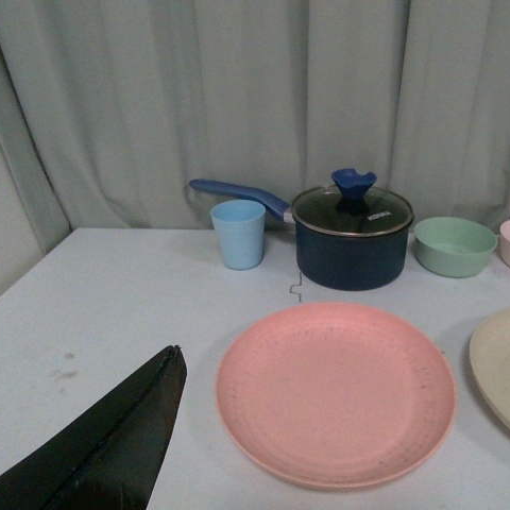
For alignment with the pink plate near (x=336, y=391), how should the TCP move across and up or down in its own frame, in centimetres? 1.9 right, 26.1 down
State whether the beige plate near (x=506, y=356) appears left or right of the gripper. right
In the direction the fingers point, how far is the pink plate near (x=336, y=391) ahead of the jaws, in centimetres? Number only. 23.0
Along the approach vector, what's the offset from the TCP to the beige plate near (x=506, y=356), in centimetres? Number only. 26.4
